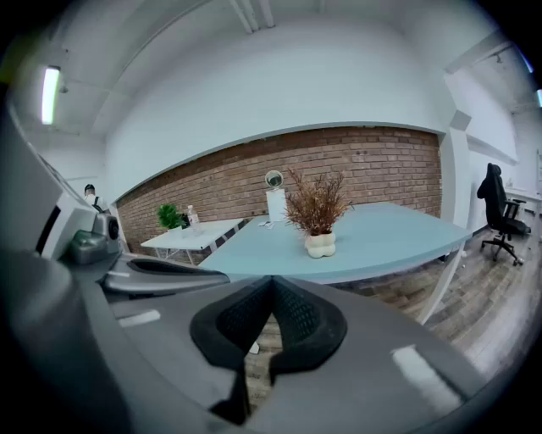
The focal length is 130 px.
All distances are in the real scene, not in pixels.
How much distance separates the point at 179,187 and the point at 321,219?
1511 mm

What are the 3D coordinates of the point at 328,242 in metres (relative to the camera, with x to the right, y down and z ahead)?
(0.170, 0.084, 0.366)

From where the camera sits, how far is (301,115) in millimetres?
779

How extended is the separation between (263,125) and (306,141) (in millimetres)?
357

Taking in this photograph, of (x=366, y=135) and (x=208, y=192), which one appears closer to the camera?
(x=366, y=135)

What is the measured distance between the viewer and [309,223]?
35.9cm

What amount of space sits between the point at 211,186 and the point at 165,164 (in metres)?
0.593

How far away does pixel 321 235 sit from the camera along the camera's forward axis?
1.192 ft

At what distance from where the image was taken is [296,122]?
0.797 metres

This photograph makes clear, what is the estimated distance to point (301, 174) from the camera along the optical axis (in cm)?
99.3

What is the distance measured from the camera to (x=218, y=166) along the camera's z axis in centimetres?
110.1

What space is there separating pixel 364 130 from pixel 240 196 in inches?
47.97

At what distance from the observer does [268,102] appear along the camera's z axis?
786mm

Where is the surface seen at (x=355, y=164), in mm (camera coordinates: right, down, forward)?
(671, -408, 891)

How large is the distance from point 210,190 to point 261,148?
625mm

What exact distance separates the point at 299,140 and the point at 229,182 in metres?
0.710

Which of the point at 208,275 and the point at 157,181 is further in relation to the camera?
the point at 157,181

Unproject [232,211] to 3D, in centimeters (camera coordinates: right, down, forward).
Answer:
(-37.7, -3.6, 118.2)

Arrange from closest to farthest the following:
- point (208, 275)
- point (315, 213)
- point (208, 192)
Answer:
1. point (208, 275)
2. point (315, 213)
3. point (208, 192)

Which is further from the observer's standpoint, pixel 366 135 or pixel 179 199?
pixel 179 199

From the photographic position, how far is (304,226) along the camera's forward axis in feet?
1.223

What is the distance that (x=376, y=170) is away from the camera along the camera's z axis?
86.1cm

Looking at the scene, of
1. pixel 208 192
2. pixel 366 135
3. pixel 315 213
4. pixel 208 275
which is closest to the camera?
pixel 208 275
